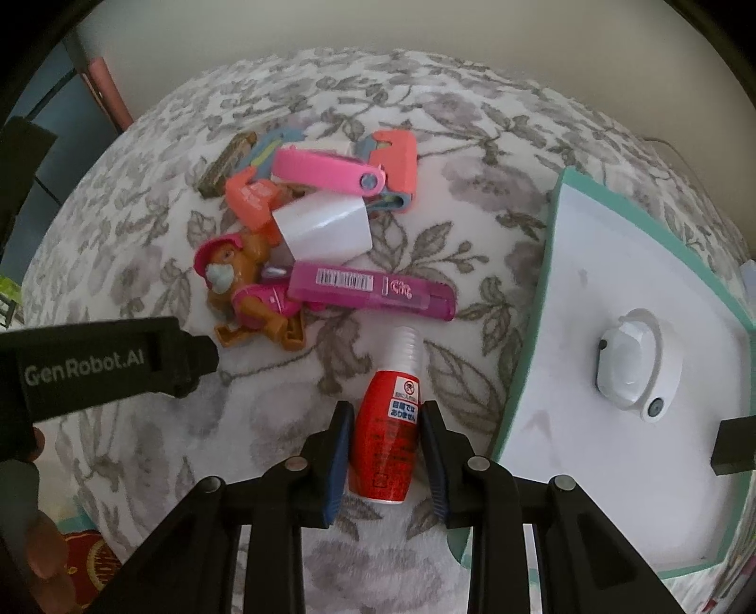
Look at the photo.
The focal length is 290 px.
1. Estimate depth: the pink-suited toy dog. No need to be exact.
Approx. 13 cm.
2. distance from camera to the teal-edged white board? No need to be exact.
Approx. 11 cm.
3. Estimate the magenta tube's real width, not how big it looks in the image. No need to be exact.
Approx. 2 cm.
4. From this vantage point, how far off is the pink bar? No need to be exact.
Approx. 11 cm.
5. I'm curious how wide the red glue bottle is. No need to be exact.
Approx. 2 cm.
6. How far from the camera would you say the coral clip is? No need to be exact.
Approx. 16 cm.
